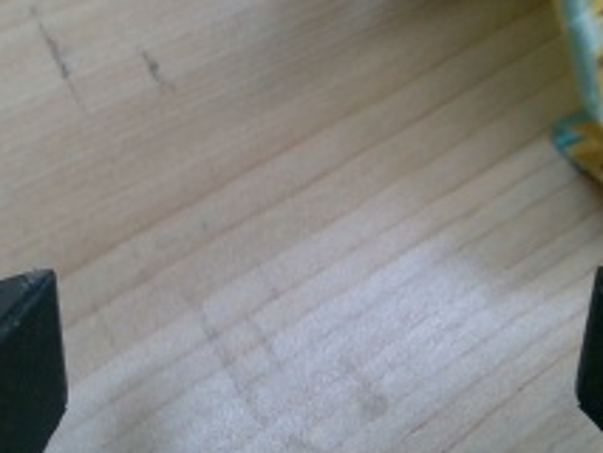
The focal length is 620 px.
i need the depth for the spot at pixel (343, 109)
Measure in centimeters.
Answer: I'd estimate 16.1 cm.
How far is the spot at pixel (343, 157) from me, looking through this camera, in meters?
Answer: About 0.154 m.
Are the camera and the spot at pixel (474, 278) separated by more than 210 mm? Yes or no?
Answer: no
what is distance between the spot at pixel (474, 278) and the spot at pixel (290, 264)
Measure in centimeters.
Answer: 4.1 cm or so.
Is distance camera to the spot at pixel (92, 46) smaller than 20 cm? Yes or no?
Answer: yes
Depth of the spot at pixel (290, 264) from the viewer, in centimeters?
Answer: It's roughly 14.0 cm from the lens.
